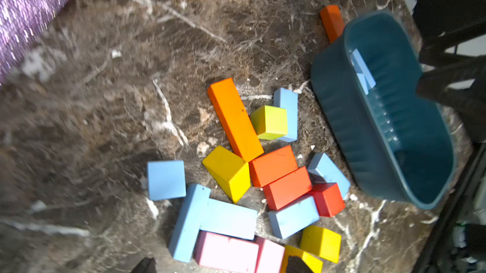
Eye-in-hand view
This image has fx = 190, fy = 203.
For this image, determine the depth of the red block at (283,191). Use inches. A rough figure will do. Estimated at 9 in.
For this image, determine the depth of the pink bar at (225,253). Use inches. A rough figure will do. Estimated at 7 in.
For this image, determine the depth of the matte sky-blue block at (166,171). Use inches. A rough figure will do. Estimated at 6 in.
